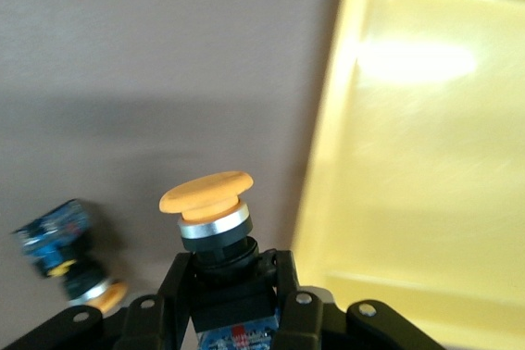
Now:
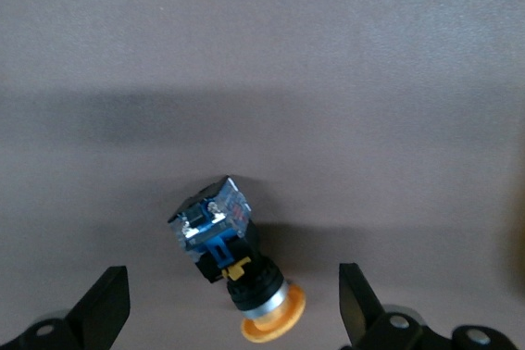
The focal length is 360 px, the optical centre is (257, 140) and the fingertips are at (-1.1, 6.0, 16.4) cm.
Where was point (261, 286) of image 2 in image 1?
[81, 282]
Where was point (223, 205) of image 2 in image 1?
[56, 222]
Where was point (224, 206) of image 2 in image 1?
[56, 223]
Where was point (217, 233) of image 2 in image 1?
[48, 243]
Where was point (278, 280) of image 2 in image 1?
[98, 277]
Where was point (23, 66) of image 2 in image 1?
out of view
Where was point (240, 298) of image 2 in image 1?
[65, 291]
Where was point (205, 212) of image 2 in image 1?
[41, 227]
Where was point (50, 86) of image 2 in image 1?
out of view
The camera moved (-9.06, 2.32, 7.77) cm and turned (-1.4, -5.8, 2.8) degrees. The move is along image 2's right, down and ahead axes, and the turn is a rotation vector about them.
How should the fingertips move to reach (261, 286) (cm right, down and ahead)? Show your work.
Same point in image 1: (81, 282)
Lens distortion: small
Without the rotation = (81, 282) rotated by (1.4, 5.8, -2.8) degrees = (132, 273)
Disparity in x = 132 - 261 = -129 px
Pixels from centre = 132 - 257 = -125 px
Depth = (focal length * move right - pixels from centre * move ahead) / disparity = (360 * (-9.06) - (-125) * 7.77) / (-129) = (-3261.6 - (-971.25)) / (-129) = -2290.35 / (-129) = 17.8 cm
Right of the camera = (x - centre x) * depth / focal length = (261 - 257) * 17.8 / 360 = 0.2 cm
Down from the camera = (y - centre y) * depth / focal length = (286 - 140) * 17.8 / 360 = 7.2 cm
From the fingertips = (right, down, depth) - fingertips = (0.2, 7.2, 17.8) - (-1.1, 6.0, 16.4) = (1.3, 1.2, 1.4) cm
Would closing now pinch that exact spot? maybe
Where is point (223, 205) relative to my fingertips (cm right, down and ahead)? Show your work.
Same point in image 1: (56, 222)
Lens distortion: small
Without the rotation = (56, 222) rotated by (1.4, 5.8, -2.8) degrees = (106, 217)
Disparity in x = 106 - 223 = -117 px
Pixels from centre = 106 - 257 = -151 px
Depth = (focal length * move right - pixels from centre * move ahead) / disparity = (360 * (-9.06) - (-151) * 7.77) / (-117) = (-3261.6 - (-1173.27)) / (-117) = -2088.33 / (-117) = 17.8 cm
Right of the camera = (x - centre x) * depth / focal length = (223 - 257) * 17.8 / 360 = -1.7 cm
Down from the camera = (y - centre y) * depth / focal length = (205 - 140) * 17.8 / 360 = 3.2 cm
From the fingertips = (right, down, depth) - fingertips = (-1.7, 3.2, 17.8) - (-1.1, 6.0, 16.4) = (-0.6, -2.8, 1.4) cm
Would closing now pinch that exact spot? no
